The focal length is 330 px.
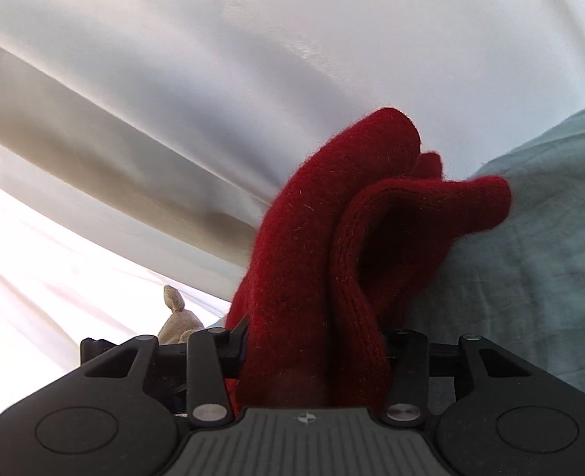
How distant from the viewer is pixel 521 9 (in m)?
0.13

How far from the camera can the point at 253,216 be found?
0.38 meters

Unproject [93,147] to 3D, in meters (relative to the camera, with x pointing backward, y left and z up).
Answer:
(-0.330, 0.237, 0.106)

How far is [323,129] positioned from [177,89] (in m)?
0.13

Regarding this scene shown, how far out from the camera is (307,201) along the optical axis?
91 mm

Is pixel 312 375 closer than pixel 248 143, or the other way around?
pixel 312 375

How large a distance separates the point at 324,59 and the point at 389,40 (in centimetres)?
4.6

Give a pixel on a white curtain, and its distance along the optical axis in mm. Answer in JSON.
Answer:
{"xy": [303, 52], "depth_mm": 200}

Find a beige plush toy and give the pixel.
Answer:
[178,316]

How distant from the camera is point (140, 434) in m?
0.05

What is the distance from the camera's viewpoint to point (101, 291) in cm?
70.9

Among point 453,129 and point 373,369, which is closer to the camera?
point 373,369

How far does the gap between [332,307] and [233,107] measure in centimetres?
21.5

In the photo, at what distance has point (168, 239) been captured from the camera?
1.636 feet

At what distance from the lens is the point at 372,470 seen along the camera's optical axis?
1.66 inches

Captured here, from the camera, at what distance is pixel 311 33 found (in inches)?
7.38

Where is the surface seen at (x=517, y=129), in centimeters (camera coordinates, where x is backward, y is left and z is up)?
(-20.1, -17.1, 8.5)

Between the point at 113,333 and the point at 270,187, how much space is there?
69.2 cm

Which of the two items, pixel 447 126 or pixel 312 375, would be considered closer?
pixel 312 375
